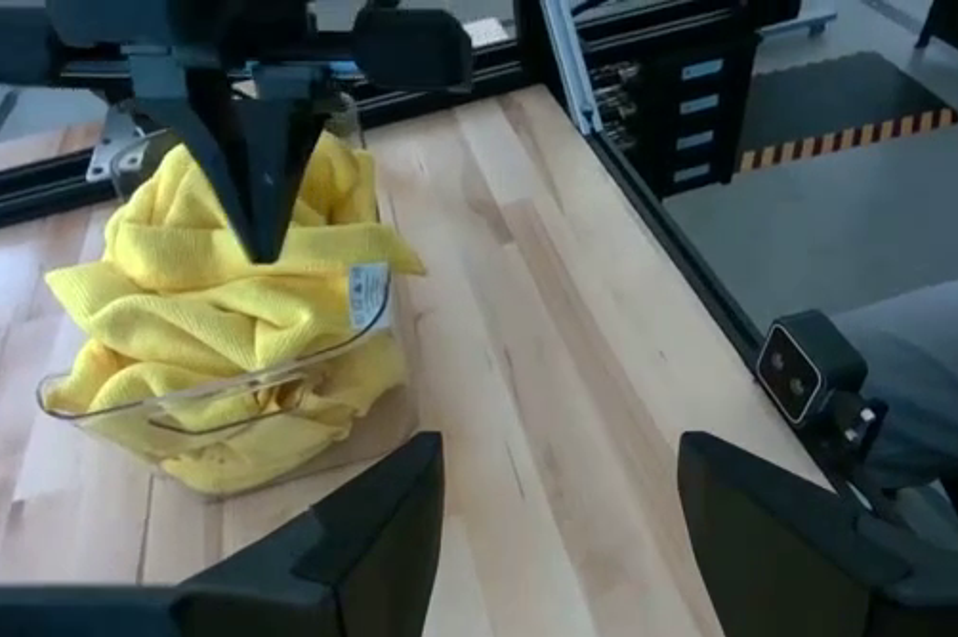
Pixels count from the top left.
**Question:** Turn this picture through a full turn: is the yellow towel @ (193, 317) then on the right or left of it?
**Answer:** left

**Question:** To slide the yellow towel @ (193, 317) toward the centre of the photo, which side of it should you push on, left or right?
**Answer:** left

